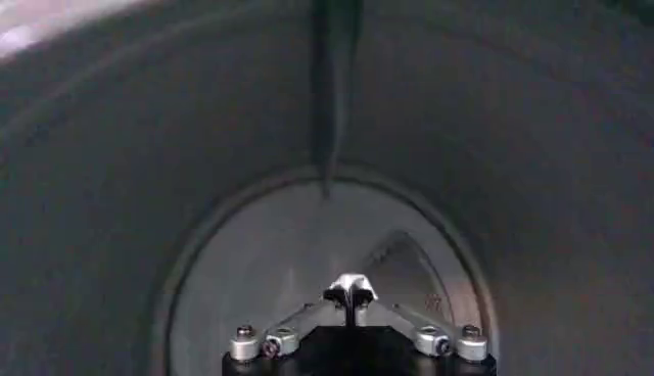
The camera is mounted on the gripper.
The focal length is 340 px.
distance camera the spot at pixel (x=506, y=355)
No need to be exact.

The spot at pixel (x=506, y=355) has a depth from the camera of 58 centimetres.

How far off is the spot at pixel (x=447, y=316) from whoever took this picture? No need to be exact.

The depth of the spot at pixel (x=447, y=316) is 66 centimetres.

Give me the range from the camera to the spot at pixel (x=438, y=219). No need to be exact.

Looking through the camera, the spot at pixel (x=438, y=219) is about 67 centimetres away.

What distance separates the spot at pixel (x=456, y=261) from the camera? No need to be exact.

The z-distance from the camera to the spot at pixel (x=456, y=261) is 67 centimetres.

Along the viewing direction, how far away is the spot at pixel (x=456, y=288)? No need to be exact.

The estimated depth of the spot at pixel (x=456, y=288) from the camera is 67 centimetres.

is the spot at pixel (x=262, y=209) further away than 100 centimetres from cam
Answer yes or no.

No.

